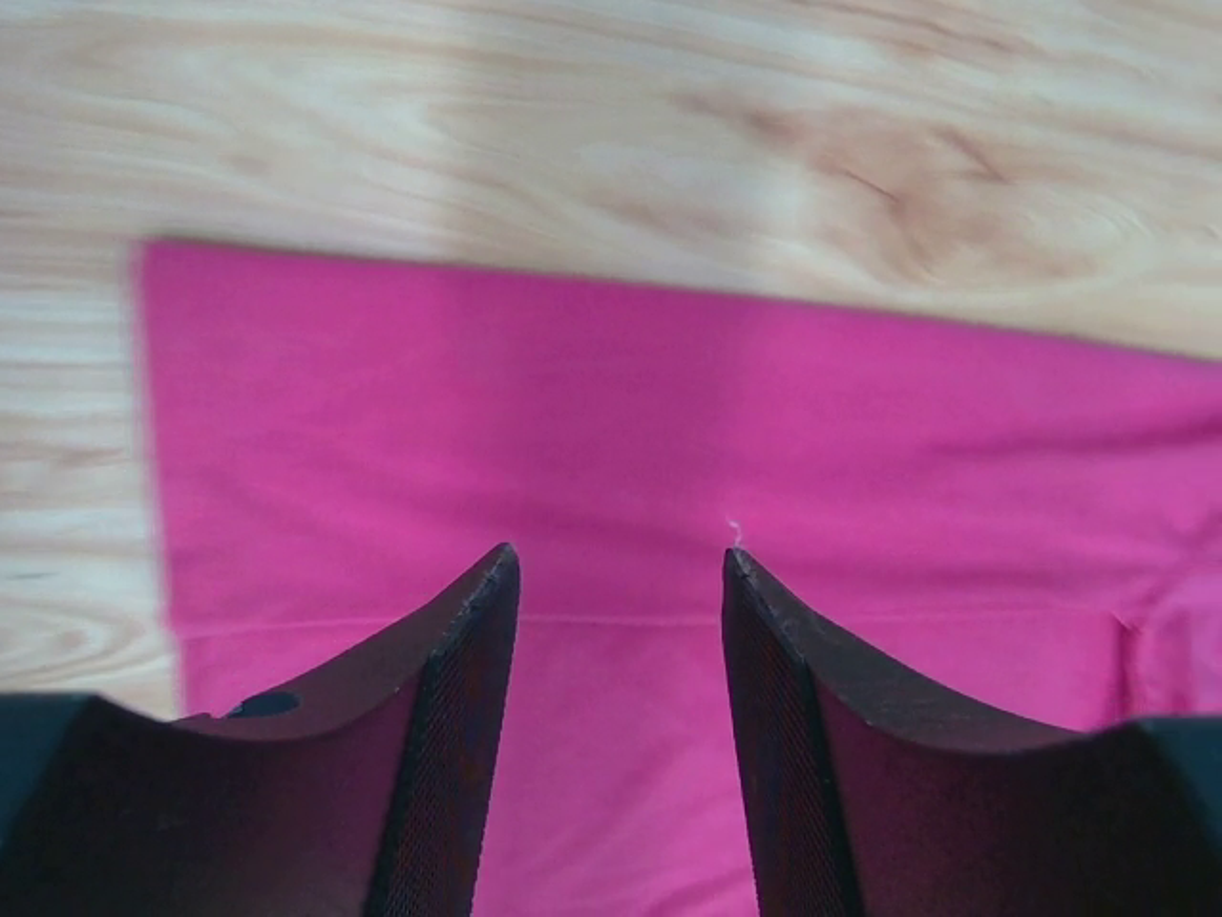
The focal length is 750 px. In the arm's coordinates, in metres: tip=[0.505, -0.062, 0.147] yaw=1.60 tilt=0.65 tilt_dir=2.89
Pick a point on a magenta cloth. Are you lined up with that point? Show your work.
Magenta cloth: at (995, 501)
Where the gripper would land if it went straight down: (548, 437)
Gap right in the image: about 0.188 m
Gap up in the image: about -0.034 m
Image right, in the arm's axes = (cos(yaw), sin(yaw)) = (cos(1.60), sin(1.60)) = (-0.029, 1.000)
Image up, in the arm's axes = (-sin(yaw), cos(yaw)) = (-1.000, -0.029)
Move = gap right * image right + gap up * image up = 0.188 * (-0.029, 1.000) + (-0.034) * (-1.000, -0.029) = (0.029, 0.189) m
New position = tip + move = (0.505, -0.062) + (0.029, 0.189) = (0.534, 0.127) m
Distance to move = sqrt(0.029^2 + 0.189^2) = 0.191 m
Lined up (within 0.02 m)? 0.191 >= 0.02, so no
